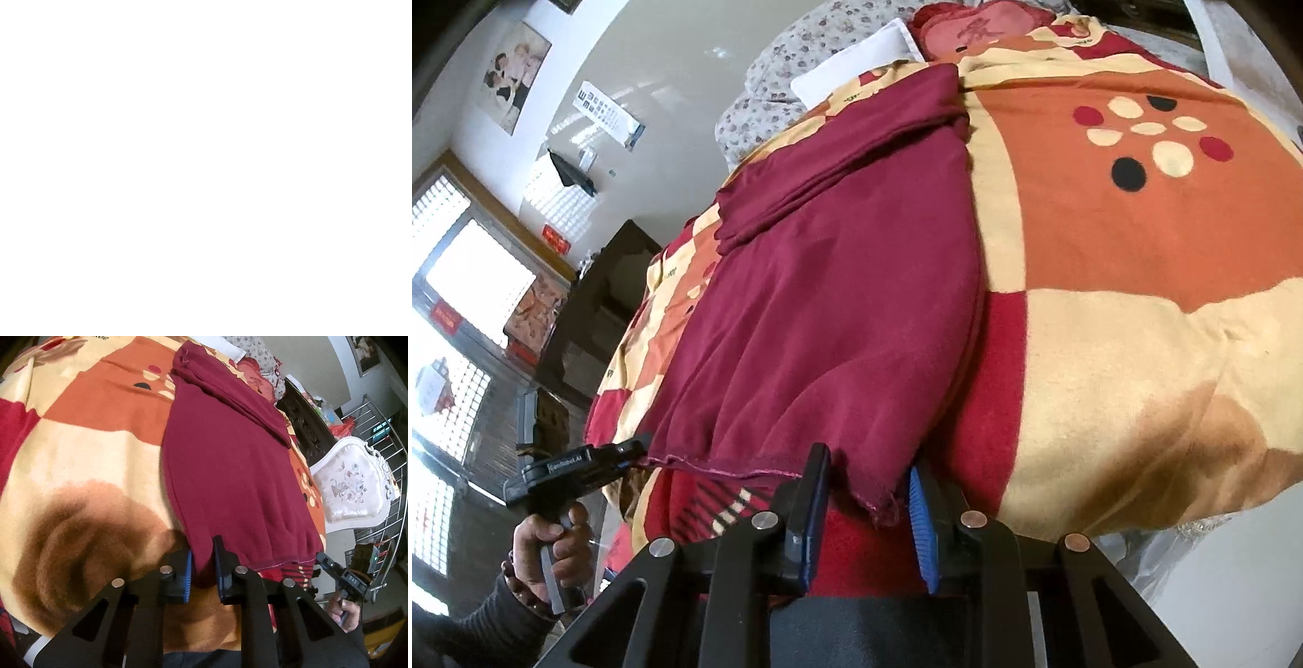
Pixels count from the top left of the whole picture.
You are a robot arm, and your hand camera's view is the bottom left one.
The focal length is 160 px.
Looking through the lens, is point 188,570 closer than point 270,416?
Yes

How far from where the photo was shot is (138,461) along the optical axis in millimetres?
120

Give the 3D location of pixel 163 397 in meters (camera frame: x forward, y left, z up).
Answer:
(0.172, 0.052, 0.142)

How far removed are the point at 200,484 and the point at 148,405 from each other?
0.380 feet

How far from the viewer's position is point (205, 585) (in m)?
0.107

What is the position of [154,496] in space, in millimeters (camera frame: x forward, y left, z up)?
(117, 37, 5)

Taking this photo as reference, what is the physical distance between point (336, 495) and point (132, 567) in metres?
0.891

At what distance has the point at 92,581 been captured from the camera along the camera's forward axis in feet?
0.223

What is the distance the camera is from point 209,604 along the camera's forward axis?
0.351ft

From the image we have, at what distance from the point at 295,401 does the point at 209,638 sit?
167.0 cm

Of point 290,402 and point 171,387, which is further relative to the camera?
point 290,402

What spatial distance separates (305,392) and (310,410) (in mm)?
359

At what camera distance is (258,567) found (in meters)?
0.135

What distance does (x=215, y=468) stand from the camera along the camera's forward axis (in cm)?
16.5

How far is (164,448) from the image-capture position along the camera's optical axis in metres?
0.136

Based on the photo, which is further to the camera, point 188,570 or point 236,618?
point 236,618

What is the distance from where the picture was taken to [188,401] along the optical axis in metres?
0.195
